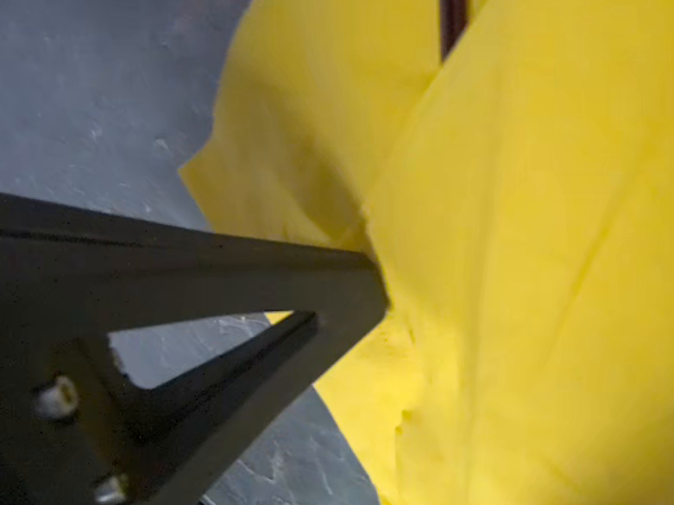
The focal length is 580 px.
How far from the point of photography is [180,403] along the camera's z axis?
146 mm

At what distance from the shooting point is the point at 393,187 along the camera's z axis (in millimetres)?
120

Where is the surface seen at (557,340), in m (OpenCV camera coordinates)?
(0.034, 0.013, 0.083)

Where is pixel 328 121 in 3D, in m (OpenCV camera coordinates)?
(0.000, -0.026, 0.134)

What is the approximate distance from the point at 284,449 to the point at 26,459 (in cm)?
13.1

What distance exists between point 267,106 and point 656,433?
0.113 m

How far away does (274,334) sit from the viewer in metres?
0.144

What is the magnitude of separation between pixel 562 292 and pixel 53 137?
31.4cm

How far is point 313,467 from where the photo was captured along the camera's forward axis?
0.221 metres

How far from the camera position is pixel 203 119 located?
7.81 inches

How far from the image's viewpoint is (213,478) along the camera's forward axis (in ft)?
0.446

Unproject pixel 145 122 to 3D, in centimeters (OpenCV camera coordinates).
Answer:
(-6.2, -4.1, 23.8)

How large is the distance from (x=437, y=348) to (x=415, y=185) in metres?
0.033

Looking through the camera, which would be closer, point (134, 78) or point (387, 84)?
point (387, 84)

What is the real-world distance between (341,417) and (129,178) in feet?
0.475

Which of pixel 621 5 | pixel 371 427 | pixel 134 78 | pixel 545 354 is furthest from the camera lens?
pixel 134 78

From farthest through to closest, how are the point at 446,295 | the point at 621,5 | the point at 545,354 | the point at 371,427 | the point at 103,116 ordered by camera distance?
1. the point at 103,116
2. the point at 371,427
3. the point at 446,295
4. the point at 545,354
5. the point at 621,5

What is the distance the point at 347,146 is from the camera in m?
0.131

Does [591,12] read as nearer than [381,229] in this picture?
Yes

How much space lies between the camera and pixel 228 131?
17.1 cm

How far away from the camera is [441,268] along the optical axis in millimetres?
113

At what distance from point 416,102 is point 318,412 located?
0.399 ft
